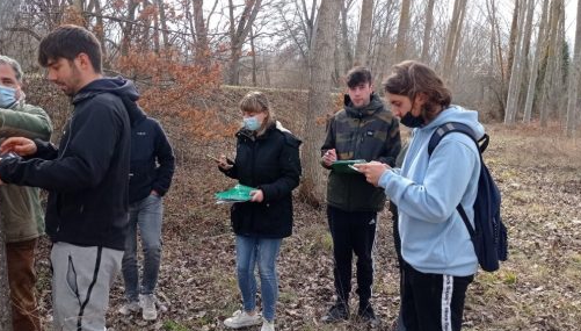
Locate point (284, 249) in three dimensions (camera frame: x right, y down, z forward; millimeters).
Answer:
(-76, 1082, 6772)

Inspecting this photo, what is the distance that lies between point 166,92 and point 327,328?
13.2 ft

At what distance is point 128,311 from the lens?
4.47m

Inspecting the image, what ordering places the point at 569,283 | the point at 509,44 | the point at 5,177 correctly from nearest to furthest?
the point at 5,177, the point at 569,283, the point at 509,44

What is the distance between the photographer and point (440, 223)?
104 inches

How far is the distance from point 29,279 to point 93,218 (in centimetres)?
101

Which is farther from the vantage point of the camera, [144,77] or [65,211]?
[144,77]

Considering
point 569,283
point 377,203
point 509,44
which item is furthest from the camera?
point 509,44

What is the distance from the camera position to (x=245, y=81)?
26795 millimetres

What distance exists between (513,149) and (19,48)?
16.2 m

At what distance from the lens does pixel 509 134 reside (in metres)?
24.3

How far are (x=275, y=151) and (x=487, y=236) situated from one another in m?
1.85

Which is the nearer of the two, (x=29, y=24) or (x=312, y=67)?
(x=29, y=24)

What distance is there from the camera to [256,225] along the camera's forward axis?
401cm

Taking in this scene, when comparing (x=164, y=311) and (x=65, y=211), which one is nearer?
(x=65, y=211)

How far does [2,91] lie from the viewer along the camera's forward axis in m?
2.90

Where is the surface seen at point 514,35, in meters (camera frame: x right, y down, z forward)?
(13.00, -7.55, 30.65)

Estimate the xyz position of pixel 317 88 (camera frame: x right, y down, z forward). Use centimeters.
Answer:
(42, -120, 820)

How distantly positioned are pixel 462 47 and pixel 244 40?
160 ft

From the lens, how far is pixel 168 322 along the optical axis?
444 cm

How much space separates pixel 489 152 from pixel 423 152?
53.7 ft

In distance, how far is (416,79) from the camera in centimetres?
269

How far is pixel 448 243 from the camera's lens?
2.62 meters
